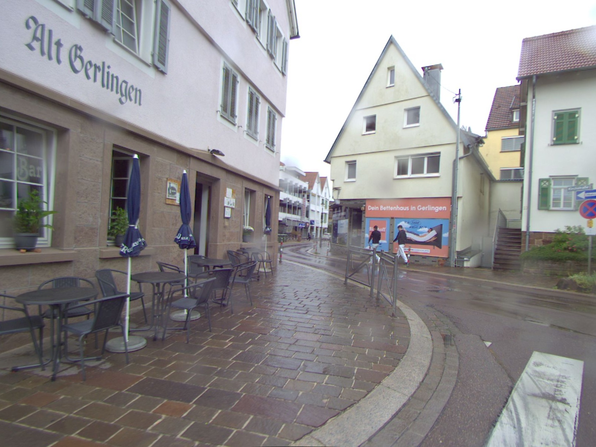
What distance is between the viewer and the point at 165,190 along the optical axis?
664cm

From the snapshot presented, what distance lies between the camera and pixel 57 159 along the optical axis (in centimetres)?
459

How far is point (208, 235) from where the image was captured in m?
8.55

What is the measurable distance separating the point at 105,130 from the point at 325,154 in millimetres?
17915

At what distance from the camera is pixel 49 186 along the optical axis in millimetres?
4639

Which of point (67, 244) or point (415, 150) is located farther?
point (415, 150)

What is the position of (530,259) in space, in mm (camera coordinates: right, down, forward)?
(8997, 1315, 14104)

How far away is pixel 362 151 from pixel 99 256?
1759 cm

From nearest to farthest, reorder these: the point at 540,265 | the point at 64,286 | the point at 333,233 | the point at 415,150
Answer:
the point at 64,286 < the point at 540,265 < the point at 415,150 < the point at 333,233

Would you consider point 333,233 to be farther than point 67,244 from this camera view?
Yes

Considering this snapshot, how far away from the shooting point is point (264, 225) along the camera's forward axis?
36.4ft

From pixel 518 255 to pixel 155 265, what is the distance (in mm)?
14001

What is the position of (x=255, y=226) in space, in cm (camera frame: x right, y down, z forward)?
(-127, 8, 1109)

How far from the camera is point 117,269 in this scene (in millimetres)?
5509

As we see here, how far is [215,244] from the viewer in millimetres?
8571

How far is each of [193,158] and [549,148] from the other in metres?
15.3

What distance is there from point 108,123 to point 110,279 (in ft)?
7.13

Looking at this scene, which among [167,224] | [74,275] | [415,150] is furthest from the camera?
[415,150]

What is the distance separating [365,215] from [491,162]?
61.5 feet

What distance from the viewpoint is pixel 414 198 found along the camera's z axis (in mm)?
18938

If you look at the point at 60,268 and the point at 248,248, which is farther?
the point at 248,248

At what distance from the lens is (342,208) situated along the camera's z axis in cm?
2604

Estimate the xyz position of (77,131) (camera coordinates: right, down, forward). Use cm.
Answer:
(-287, -115, 479)
